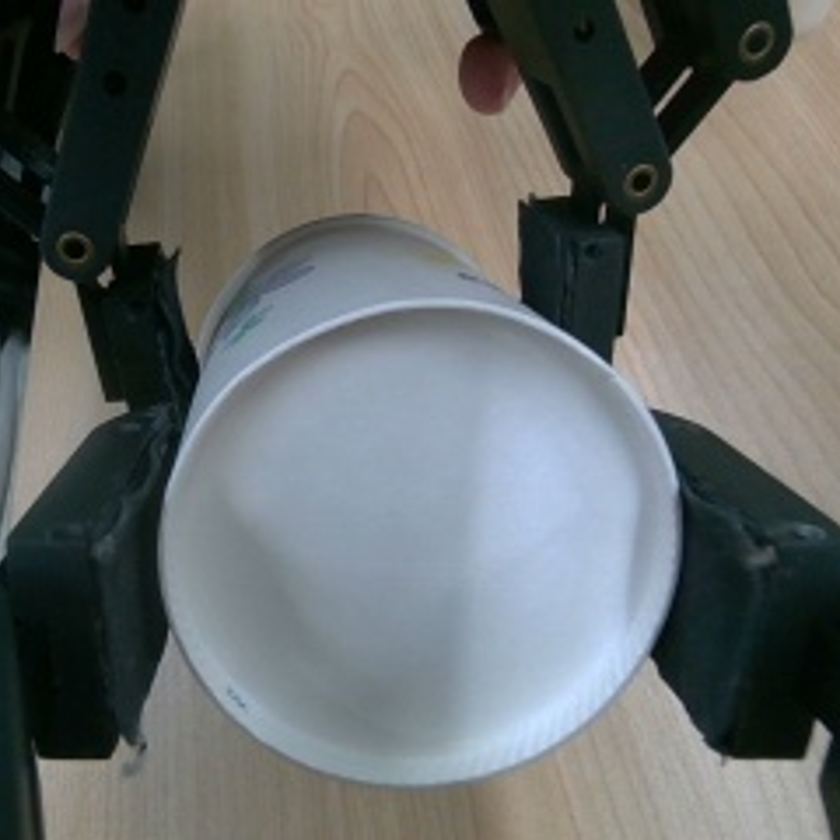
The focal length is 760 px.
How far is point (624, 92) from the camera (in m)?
0.100
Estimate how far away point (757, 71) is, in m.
0.104
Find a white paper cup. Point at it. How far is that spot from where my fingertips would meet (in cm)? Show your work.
Where the fingertips would meet: pixel (391, 463), depth ≈ 11.2 cm
White paper cup: pixel (421, 502), depth ≈ 7.6 cm
Ahead = object depth − fingertip depth = 7.6 − 11.2 = -3.6 cm
Right of the fingertips ≈ 0.0 cm
Down from the fingertips ≈ 0.2 cm
Total distance = √(ahead² + right² + down²) = √((-3.6)² + 0.0² + 0.2²) = 3.6 cm
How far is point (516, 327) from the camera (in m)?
0.070
